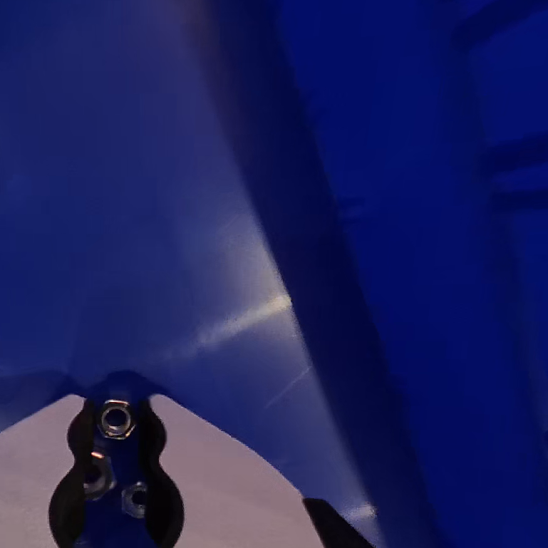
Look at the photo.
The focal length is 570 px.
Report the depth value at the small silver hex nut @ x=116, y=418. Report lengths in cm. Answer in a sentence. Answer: The distance between the lens and the small silver hex nut @ x=116, y=418 is 13.8cm.
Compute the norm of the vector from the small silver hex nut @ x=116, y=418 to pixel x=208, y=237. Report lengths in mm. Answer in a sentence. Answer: The distance of the small silver hex nut @ x=116, y=418 from pixel x=208, y=237 is about 49mm.
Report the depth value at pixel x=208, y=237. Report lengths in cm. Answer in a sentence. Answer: The distance between the lens and pixel x=208, y=237 is 14.5cm.
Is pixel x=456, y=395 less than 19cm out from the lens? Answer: yes
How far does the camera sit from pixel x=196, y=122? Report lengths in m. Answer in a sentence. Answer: Along the camera's viewing axis, pixel x=196, y=122 is 0.143m out.
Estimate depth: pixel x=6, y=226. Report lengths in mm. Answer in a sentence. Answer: Relative to the camera, pixel x=6, y=226 sits at a depth of 133mm.
